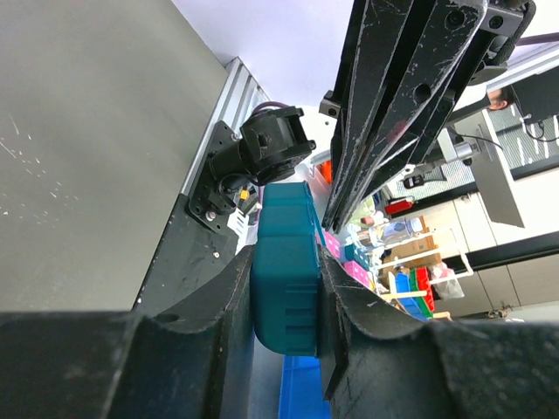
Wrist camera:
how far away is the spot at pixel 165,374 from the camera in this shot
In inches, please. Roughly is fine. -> ~2 in
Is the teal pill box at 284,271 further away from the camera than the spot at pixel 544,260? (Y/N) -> N
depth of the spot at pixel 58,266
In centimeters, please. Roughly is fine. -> ~29 cm
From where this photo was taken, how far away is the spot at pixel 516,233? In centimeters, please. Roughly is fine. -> ~393 cm
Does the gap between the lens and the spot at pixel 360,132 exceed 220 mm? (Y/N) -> N
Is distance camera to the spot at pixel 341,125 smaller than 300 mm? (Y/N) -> Y
